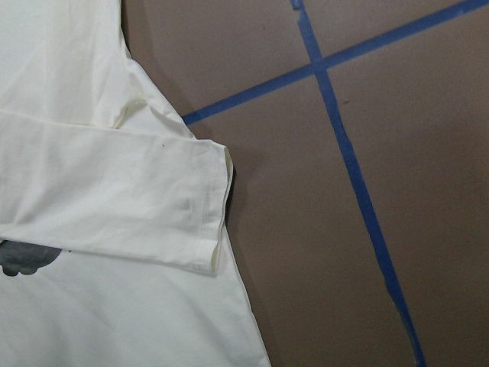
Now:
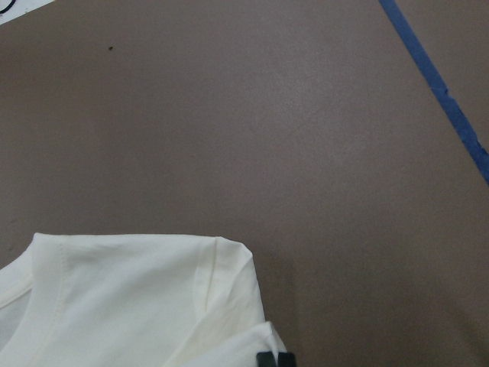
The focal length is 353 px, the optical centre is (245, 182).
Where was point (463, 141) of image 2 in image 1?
out of view
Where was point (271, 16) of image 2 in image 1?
out of view
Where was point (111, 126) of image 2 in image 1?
out of view
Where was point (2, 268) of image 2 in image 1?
out of view
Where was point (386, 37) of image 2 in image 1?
out of view
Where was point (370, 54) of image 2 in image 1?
out of view
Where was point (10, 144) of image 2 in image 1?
out of view
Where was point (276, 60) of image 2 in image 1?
out of view
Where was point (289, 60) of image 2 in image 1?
out of view
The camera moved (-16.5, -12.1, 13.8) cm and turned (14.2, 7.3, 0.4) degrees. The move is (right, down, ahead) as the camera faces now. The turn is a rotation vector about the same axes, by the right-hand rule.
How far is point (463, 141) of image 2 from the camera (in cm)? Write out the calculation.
In image 1: out of view, so can't triangulate
Depth by eye ≈ 22.8 cm
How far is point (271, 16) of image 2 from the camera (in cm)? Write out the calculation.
In image 1: out of view, so can't triangulate
Depth by eye ≈ 28.2 cm
